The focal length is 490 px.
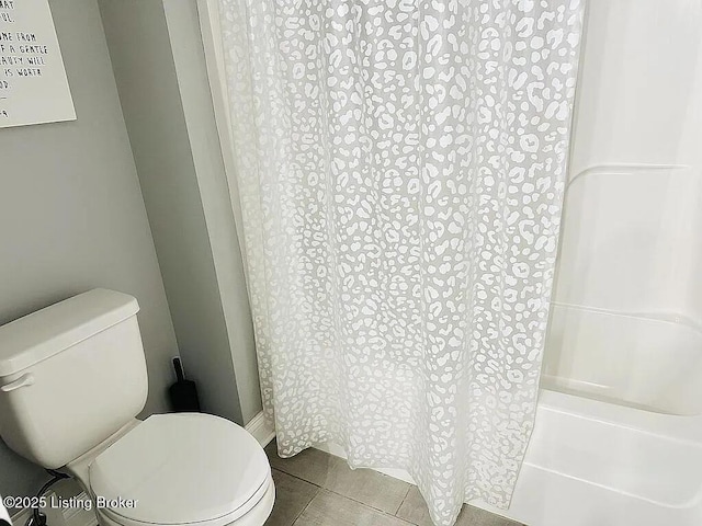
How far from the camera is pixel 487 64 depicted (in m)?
1.12

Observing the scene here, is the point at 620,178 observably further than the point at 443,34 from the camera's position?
Yes

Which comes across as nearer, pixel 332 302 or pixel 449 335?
pixel 449 335

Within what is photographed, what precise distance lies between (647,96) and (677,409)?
1075 mm

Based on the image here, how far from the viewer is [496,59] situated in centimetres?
111

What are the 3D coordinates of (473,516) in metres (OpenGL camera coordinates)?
(0.40, -0.84, -1.62)

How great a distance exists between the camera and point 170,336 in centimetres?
187

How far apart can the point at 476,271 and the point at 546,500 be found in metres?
0.76

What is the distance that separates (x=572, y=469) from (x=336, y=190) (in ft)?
3.41

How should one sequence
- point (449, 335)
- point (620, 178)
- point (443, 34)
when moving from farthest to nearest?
1. point (620, 178)
2. point (449, 335)
3. point (443, 34)

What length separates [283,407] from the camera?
1788 mm

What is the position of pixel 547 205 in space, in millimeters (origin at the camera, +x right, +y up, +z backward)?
(477, 139, -1194)

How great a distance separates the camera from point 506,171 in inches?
47.8

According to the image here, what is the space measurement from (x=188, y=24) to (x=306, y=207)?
2.07ft

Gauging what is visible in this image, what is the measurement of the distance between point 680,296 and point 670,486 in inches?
26.3

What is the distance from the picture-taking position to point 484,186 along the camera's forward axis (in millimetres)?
1239

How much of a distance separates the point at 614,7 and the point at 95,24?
1523mm

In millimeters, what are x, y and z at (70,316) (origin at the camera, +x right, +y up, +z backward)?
(-769, -146, -1354)

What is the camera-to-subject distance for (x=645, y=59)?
4.76 ft

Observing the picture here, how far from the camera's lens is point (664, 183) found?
154cm

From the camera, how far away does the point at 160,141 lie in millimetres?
1543

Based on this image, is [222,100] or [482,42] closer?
[482,42]

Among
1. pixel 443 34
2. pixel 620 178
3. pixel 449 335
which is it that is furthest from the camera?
pixel 620 178
